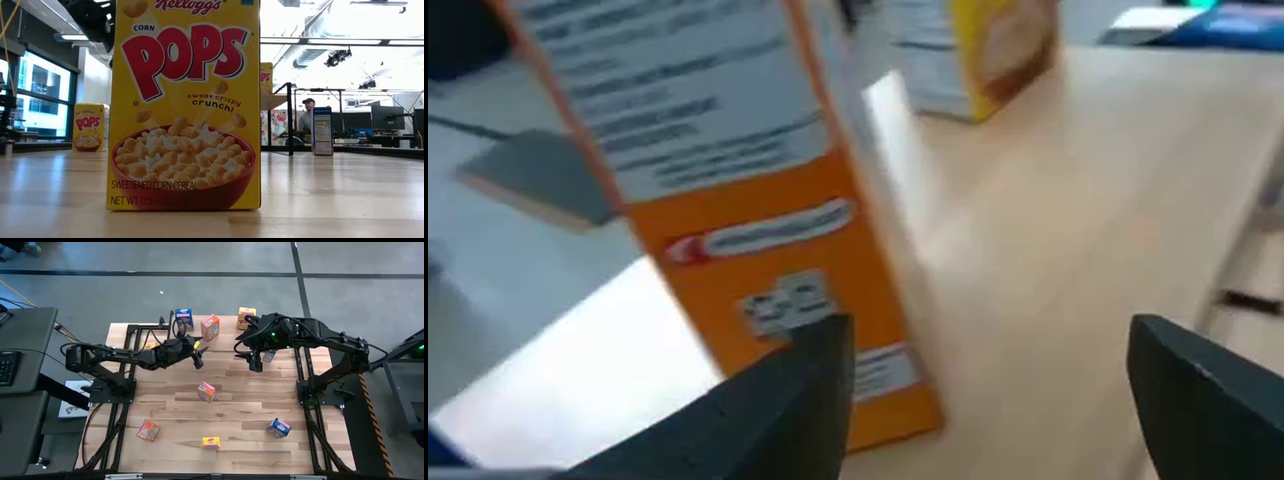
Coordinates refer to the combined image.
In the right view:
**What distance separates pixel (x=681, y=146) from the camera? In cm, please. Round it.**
about 11 cm

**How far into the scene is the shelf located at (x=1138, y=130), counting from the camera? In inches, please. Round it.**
about 9 in

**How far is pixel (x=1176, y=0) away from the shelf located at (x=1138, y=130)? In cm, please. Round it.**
about 187 cm

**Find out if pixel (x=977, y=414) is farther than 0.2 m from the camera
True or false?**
false

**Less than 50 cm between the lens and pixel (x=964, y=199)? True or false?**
true

